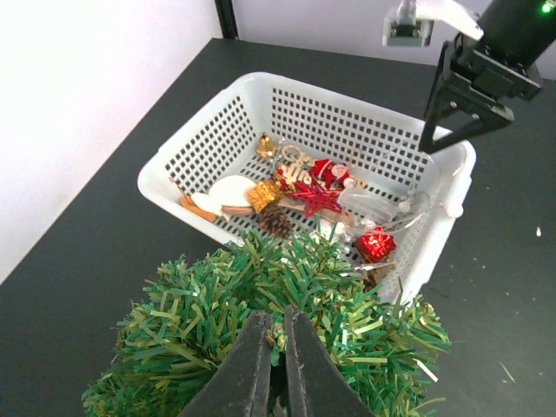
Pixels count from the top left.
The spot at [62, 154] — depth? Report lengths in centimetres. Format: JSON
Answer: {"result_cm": 51.1}
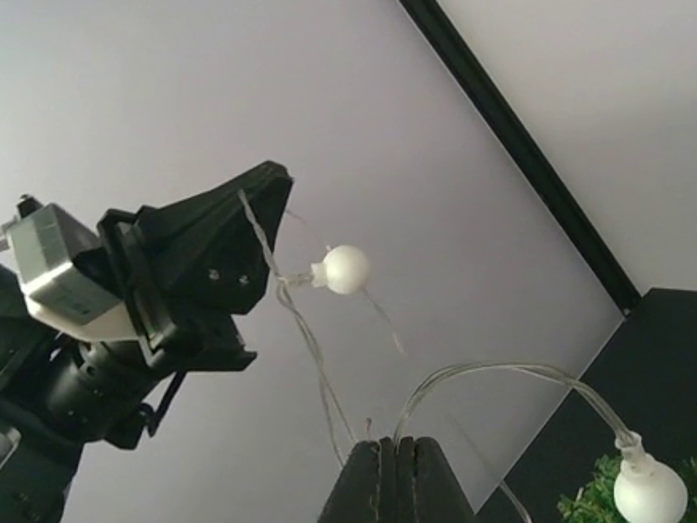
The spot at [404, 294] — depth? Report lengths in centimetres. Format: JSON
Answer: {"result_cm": 84.9}
